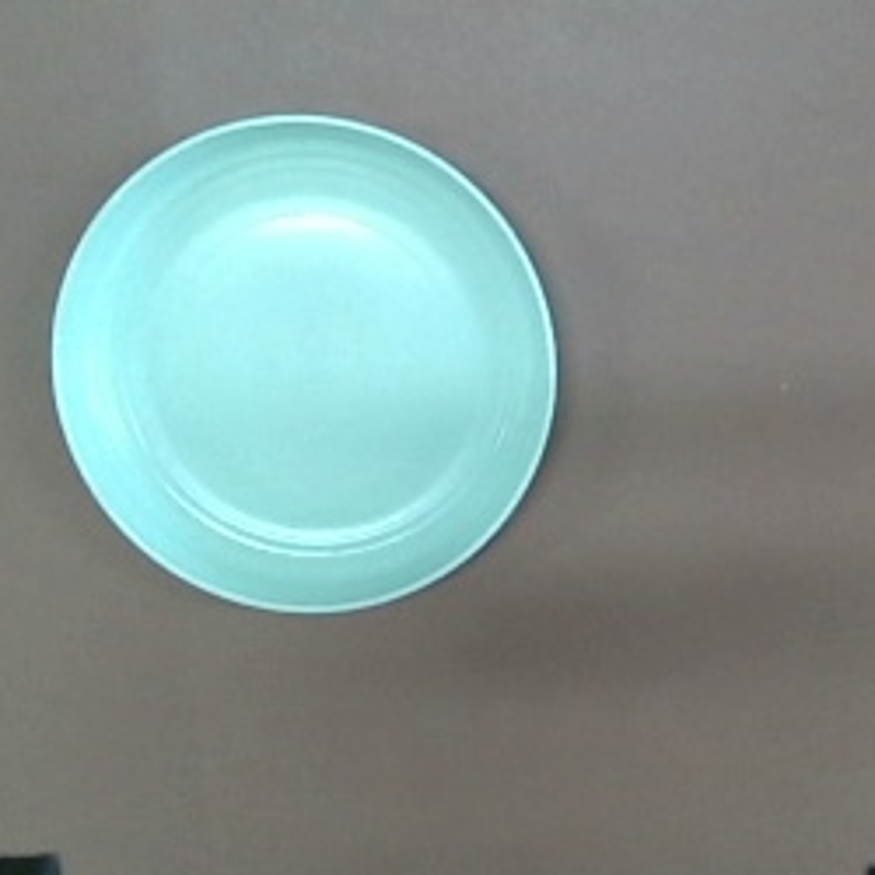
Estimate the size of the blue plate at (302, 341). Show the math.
Physical span ≈ 19.8 cm
Opposite edges: (54, 364), (554, 364)
Span in the image = 554 − 54 = 500 px
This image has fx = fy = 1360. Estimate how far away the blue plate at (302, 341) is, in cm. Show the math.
Distance = focal length × physical span / span in the image = 1360 × 19.8 / 500 = 53.9 cm
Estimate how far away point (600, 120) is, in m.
0.539
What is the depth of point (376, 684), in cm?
58.0
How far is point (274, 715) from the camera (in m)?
0.583
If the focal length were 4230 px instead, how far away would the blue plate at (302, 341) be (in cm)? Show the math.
Distance = focal length × physical span / span in the image = 4230 × 19.8 / 500 = 167.5 cm
